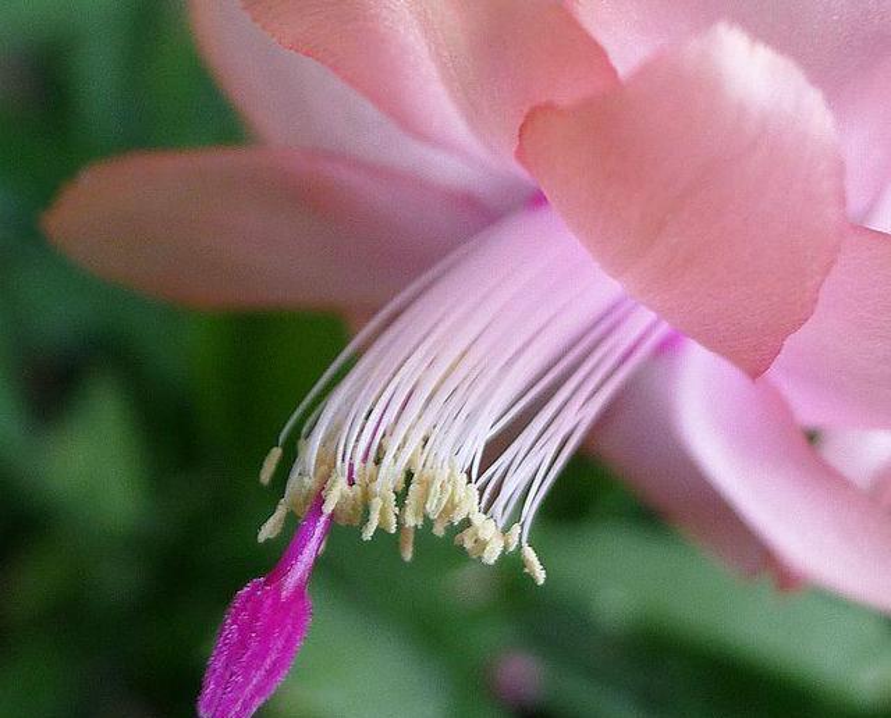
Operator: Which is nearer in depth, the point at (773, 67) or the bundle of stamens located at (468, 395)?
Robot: The point at (773, 67).
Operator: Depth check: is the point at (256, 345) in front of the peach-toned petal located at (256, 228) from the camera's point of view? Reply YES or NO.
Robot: NO.
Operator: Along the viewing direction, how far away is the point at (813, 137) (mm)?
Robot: 86mm.
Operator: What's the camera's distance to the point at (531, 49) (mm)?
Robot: 92mm.
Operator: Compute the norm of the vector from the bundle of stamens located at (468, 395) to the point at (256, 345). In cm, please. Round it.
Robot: 4cm.
